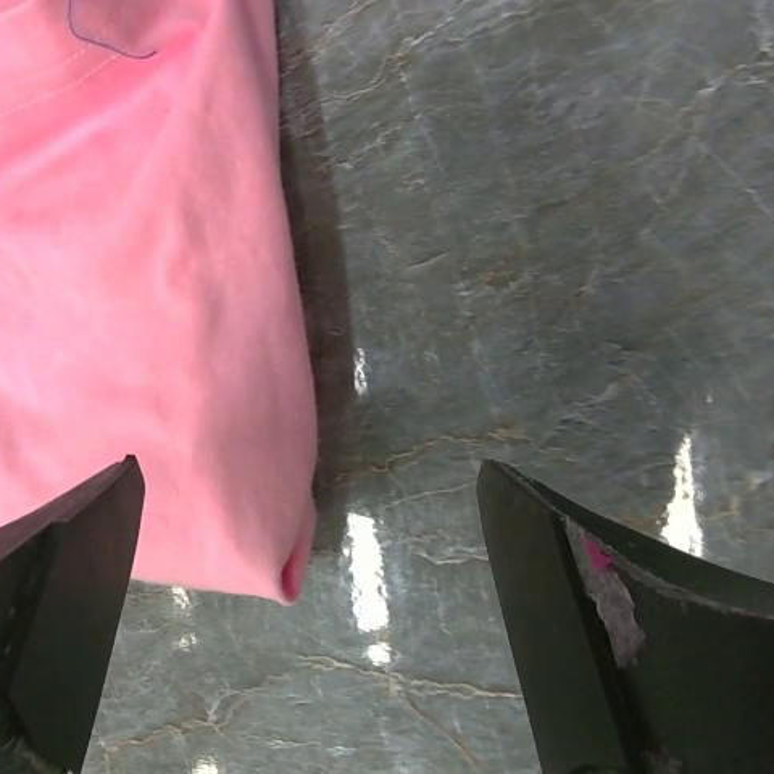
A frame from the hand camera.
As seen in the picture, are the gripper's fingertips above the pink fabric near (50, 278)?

No

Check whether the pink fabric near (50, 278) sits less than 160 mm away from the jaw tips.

Yes

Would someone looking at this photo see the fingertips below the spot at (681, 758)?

No

